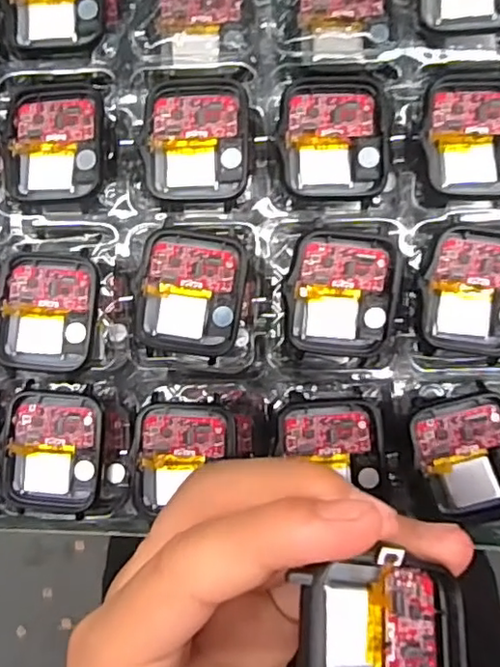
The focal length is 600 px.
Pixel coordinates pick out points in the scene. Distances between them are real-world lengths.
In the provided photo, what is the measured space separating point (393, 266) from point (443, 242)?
0.059ft

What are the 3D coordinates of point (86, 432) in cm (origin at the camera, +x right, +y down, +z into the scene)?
(-6.1, 3.7, 21.6)

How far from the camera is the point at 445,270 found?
21.9 centimetres

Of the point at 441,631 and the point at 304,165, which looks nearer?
the point at 441,631

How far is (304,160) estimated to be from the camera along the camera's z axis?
220 millimetres

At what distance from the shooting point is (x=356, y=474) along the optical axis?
223 mm

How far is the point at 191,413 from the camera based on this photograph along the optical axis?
0.220m

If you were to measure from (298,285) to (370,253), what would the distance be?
0.088 ft

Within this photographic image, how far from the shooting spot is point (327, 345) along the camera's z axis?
22.1cm

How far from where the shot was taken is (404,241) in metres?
0.220

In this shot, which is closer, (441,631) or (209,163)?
(441,631)

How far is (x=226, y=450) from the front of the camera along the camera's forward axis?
8.72 inches

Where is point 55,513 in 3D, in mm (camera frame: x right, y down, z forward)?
(-73, 68, 216)

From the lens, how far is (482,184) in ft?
0.739

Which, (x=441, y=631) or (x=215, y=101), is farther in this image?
(x=215, y=101)

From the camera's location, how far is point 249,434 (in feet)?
0.766

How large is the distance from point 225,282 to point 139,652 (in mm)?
121

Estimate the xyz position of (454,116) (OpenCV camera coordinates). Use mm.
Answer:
(70, -77, 224)

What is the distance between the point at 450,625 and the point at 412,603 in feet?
0.036

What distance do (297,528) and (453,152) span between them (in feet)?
0.507

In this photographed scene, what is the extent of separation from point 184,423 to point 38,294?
0.072 meters
